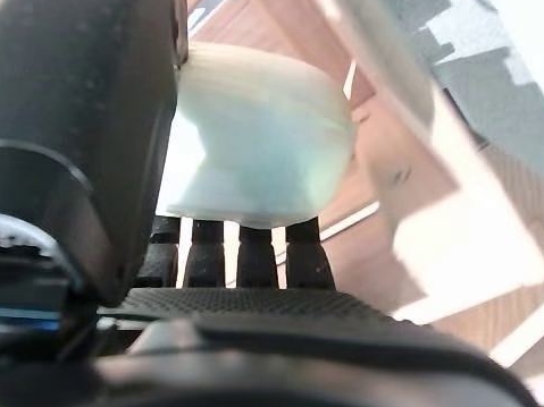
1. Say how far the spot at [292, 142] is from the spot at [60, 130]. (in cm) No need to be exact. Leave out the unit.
7
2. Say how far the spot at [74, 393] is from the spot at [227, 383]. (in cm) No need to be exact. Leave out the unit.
2
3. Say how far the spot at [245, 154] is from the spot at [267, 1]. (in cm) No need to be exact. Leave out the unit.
14
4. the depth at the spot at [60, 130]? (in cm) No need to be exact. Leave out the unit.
4
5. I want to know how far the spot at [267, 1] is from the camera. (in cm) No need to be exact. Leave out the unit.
20
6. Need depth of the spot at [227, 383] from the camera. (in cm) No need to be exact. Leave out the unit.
4
